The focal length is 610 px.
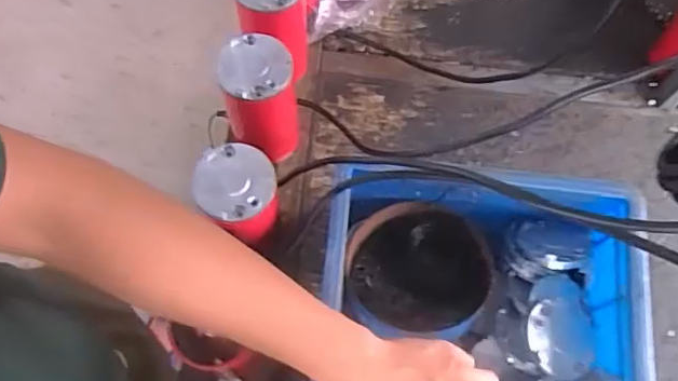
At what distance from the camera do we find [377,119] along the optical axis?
785 millimetres

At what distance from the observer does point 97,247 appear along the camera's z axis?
1.205 feet

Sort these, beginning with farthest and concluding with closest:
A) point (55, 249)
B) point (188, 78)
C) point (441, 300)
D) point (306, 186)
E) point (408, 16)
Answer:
point (188, 78) → point (408, 16) → point (306, 186) → point (441, 300) → point (55, 249)

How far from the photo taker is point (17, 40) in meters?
1.816

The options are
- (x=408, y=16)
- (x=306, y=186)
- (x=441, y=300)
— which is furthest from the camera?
(x=408, y=16)

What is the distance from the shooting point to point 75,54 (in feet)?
5.923

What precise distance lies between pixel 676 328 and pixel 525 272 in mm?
211

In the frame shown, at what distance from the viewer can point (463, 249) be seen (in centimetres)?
65.7

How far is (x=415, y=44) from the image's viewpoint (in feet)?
2.708

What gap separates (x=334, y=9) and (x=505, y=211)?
1.074ft

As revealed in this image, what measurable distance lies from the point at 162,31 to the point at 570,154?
1.414 meters

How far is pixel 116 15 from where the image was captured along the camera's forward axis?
73.03 inches

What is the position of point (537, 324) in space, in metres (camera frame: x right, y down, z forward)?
(0.189, 0.128, 0.588)

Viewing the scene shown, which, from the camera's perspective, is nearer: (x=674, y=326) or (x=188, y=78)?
(x=674, y=326)

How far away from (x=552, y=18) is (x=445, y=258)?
0.391 m

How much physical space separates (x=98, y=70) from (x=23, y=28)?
0.285 metres

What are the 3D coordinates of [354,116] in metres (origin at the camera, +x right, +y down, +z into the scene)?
(0.020, -0.096, 0.786)

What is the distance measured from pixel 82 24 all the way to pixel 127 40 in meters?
0.163

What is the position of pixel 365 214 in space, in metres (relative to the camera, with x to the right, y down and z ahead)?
(0.029, 0.026, 0.663)

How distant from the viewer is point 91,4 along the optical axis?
6.116 ft

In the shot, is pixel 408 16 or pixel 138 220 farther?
pixel 408 16

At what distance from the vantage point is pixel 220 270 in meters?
0.409

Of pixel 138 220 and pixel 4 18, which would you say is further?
pixel 4 18
